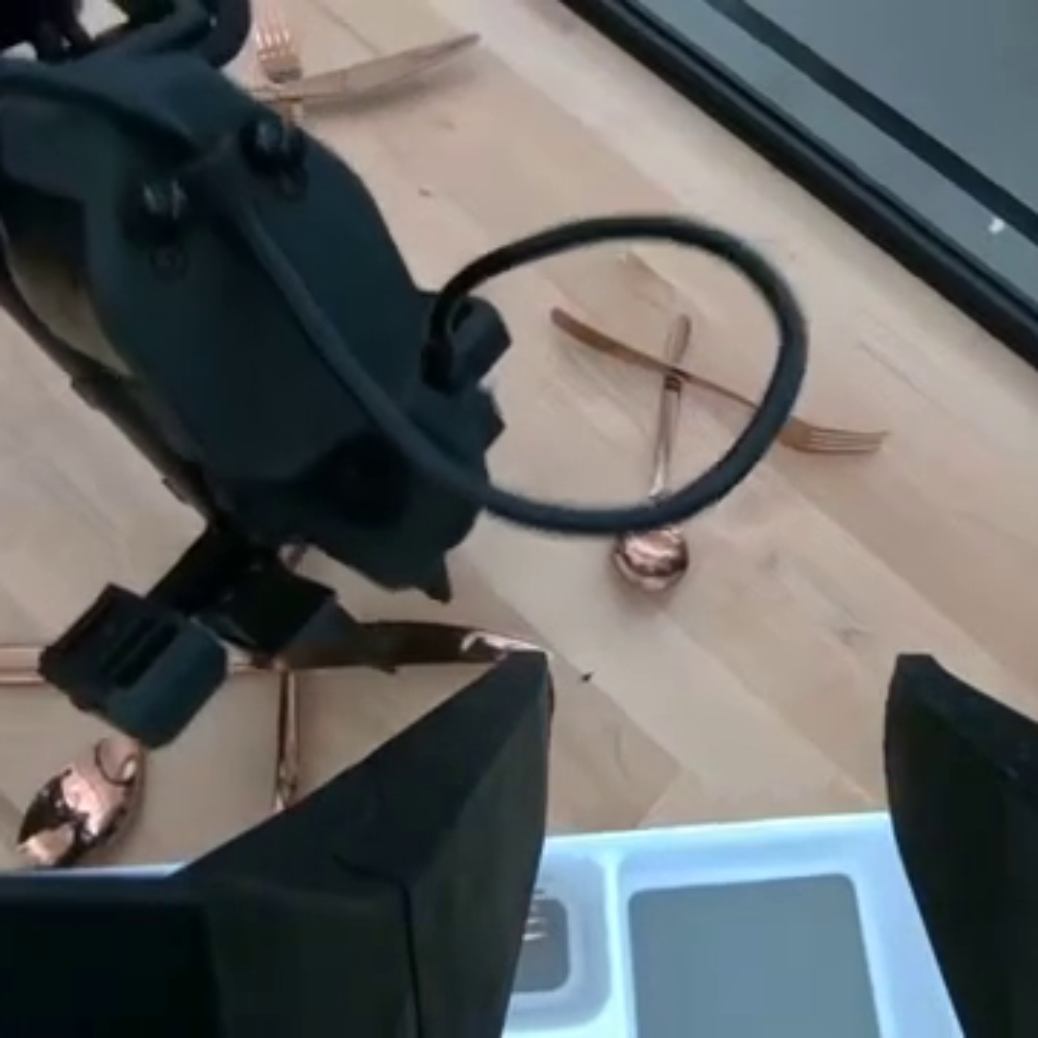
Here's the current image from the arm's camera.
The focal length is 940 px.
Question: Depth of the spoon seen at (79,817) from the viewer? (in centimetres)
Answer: 34.7 cm.

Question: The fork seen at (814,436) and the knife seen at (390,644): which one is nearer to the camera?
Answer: The knife.

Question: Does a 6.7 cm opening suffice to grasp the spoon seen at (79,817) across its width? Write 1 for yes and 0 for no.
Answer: 1

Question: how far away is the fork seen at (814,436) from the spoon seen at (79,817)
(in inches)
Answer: 14.0 in.

